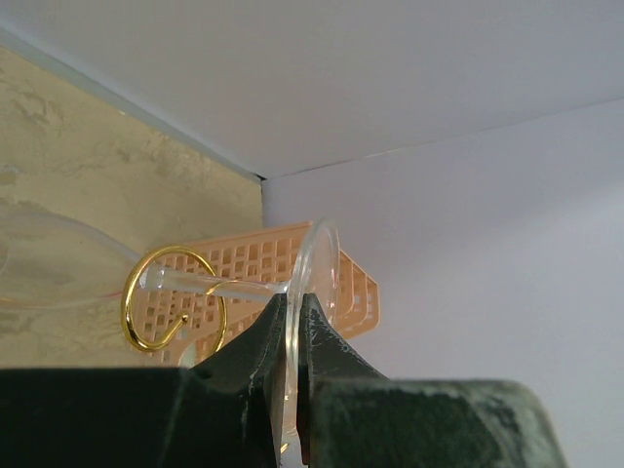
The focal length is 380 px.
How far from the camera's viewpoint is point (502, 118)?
75.9 cm

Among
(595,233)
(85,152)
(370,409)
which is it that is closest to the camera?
(370,409)

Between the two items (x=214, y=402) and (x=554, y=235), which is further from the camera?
(x=554, y=235)

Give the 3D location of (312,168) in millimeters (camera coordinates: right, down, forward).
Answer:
(-11, -171, 938)

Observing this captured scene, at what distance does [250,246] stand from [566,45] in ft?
1.787

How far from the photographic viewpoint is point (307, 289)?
14.9 cm

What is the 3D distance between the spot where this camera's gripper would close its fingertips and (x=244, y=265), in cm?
35.3

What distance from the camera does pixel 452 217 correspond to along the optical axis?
0.806m

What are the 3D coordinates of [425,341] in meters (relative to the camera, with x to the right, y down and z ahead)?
(0.229, 0.220, 0.797)

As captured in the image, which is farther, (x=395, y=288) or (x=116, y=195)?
(x=395, y=288)

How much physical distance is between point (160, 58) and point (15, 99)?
7.10 inches

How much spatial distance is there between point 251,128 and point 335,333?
681 millimetres

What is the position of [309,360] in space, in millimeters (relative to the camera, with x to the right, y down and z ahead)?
(-2, 26, 82)

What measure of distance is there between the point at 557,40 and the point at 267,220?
0.681 metres

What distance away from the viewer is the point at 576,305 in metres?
0.706

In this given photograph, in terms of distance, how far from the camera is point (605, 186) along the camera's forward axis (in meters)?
0.707

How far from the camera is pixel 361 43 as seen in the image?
20.47 inches

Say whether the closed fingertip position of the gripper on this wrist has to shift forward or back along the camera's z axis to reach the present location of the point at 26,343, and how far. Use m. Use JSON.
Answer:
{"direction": "forward", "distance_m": 0.254}

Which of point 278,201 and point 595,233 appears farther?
point 278,201

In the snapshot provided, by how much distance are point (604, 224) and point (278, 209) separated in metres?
0.689

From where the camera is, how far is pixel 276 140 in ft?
2.574

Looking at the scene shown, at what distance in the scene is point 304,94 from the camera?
0.629 m

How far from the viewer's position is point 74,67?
510 mm

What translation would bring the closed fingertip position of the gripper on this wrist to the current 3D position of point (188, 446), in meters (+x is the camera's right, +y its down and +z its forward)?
(-0.004, -0.005, -0.113)

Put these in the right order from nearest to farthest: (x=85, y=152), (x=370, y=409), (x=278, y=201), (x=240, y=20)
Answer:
(x=370, y=409)
(x=240, y=20)
(x=85, y=152)
(x=278, y=201)

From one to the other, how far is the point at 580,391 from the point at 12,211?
919mm

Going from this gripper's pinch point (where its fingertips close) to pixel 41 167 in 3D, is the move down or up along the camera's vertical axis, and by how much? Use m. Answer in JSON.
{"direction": "up", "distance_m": 0.108}
